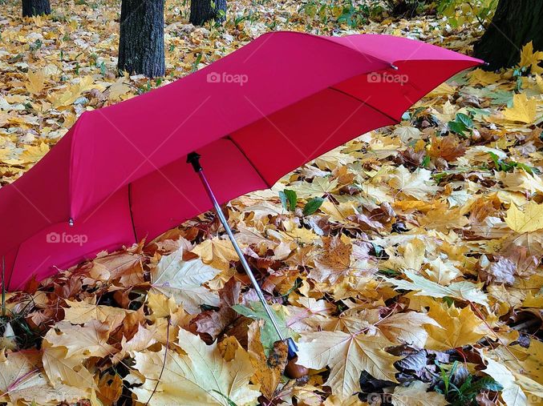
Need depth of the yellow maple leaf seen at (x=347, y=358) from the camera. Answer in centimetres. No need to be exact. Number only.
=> 77
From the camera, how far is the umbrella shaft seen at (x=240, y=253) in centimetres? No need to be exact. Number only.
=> 90
